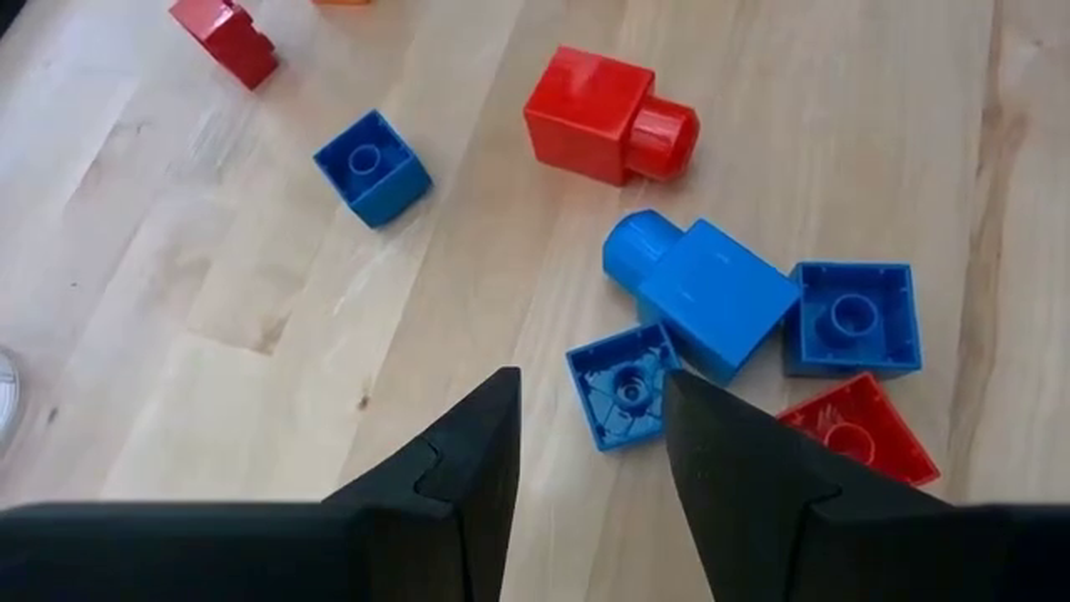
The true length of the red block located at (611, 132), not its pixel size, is 2.3 inches.
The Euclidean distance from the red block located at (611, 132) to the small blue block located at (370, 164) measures 3.8 inches.
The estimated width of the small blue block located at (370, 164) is 1.3 inches.
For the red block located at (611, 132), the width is 1.6 inches.
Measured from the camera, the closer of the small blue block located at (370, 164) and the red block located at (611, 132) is the red block.
